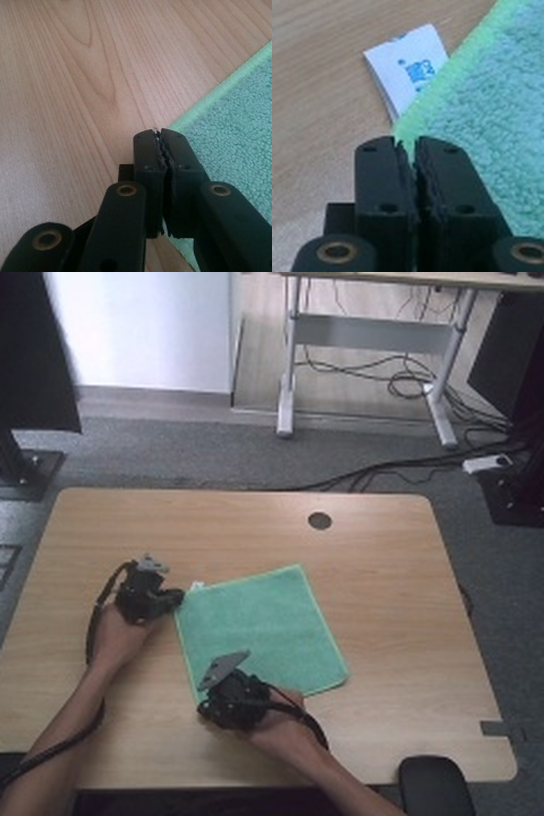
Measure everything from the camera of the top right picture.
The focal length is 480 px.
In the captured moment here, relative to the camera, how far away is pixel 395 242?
0.078m

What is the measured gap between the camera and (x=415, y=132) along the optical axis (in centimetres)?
11.0

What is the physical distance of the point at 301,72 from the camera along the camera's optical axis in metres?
0.129

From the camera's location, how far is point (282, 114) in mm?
121

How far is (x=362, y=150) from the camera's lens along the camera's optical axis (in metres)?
0.101

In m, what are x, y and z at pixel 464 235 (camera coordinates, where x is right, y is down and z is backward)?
(0.009, 0.016, -0.077)

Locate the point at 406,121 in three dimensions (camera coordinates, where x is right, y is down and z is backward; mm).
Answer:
(0, -3, -113)

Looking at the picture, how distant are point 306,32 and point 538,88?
64 mm

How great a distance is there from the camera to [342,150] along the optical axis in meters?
0.119

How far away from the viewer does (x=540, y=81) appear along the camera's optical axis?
12.7cm

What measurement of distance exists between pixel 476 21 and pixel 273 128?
0.222 ft

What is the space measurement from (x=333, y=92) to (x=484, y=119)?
0.131ft

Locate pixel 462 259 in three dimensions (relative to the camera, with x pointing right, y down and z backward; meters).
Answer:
(0.009, 0.020, -0.077)

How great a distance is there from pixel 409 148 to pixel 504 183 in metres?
0.022

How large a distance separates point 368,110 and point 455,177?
4.4 centimetres

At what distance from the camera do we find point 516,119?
0.118 metres

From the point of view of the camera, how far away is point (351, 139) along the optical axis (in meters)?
0.121
